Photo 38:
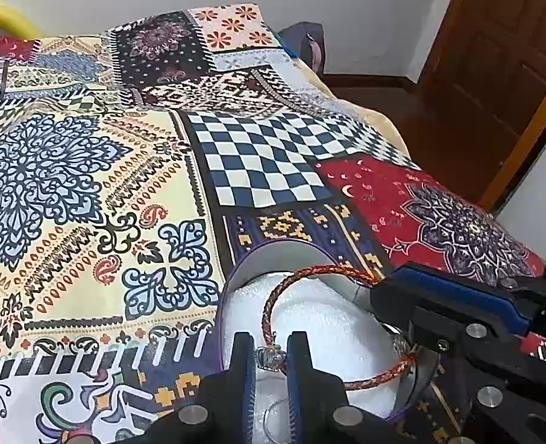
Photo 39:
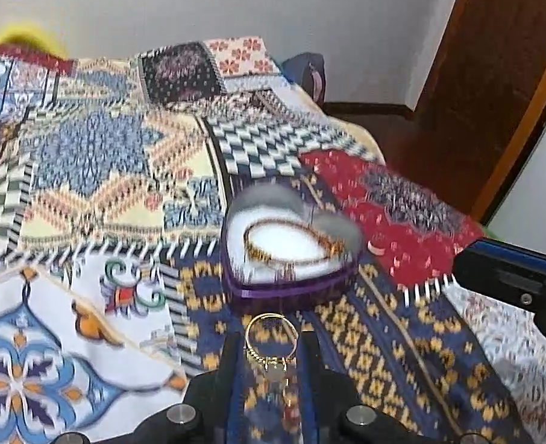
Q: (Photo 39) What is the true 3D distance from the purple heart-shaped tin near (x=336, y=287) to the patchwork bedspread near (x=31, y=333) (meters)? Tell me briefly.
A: About 0.195 metres, straight-line.
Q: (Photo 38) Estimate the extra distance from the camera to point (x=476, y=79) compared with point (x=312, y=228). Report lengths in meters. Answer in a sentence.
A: Depth difference is 1.370 metres.
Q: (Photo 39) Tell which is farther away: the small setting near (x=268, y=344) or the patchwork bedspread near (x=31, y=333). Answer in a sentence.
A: That's the small setting.
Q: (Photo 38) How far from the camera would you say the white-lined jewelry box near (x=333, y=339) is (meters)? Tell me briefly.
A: 0.154 metres, roughly.
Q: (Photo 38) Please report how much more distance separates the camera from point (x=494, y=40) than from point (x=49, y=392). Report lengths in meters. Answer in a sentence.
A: My estimate is 1.301 metres.
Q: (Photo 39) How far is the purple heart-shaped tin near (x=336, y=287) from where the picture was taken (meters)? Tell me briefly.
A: Estimated at 0.245 metres.
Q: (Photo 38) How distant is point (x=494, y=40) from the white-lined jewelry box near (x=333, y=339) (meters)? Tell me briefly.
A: Straight line: 1.916 metres.
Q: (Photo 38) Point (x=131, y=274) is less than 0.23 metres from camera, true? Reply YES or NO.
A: YES
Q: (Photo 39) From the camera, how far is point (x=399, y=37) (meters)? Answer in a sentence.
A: Its depth is about 1.809 metres.
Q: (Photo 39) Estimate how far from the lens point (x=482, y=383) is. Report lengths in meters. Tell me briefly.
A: 0.203 metres.
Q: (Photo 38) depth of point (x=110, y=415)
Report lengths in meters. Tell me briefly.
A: Around 0.135 metres.
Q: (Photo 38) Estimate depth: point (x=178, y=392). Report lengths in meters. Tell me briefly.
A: Somewhere near 0.152 metres.
